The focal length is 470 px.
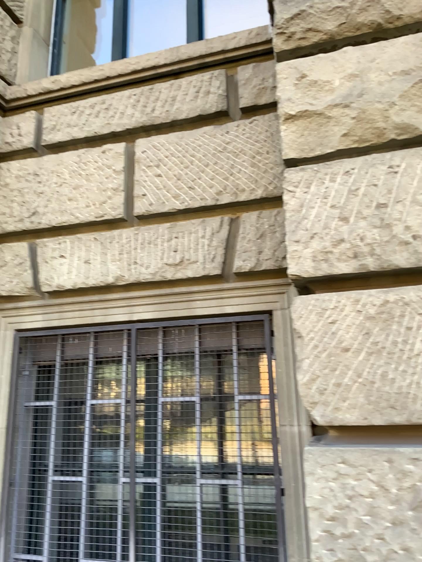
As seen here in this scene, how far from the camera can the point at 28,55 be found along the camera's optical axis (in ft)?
10.0

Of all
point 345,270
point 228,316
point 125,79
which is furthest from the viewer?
point 125,79

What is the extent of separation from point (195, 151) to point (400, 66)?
101 cm

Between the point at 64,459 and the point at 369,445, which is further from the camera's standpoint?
the point at 64,459

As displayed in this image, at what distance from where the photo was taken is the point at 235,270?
7.19ft

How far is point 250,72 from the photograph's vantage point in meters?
2.43

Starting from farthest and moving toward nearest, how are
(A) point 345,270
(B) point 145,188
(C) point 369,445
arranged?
(B) point 145,188 > (A) point 345,270 > (C) point 369,445

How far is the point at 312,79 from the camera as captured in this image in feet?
6.20

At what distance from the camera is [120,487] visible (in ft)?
7.17

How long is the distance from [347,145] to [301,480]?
126 cm

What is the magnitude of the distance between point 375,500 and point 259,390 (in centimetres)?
77

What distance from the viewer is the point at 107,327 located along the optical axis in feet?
7.88

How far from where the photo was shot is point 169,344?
2363 millimetres

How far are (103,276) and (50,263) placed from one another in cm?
34

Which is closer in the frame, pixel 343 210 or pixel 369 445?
pixel 369 445

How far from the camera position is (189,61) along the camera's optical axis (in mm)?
2510

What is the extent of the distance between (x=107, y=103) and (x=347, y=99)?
1.41 metres

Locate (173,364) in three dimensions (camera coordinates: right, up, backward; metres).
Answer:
(-0.18, -0.45, -2.32)

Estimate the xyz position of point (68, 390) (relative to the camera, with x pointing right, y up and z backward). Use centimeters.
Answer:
(-73, -60, -241)

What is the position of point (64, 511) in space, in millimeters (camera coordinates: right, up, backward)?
(-715, -1157, -2275)

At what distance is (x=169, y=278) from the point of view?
7.43ft

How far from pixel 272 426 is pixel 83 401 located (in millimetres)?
962

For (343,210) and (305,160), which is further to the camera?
(305,160)
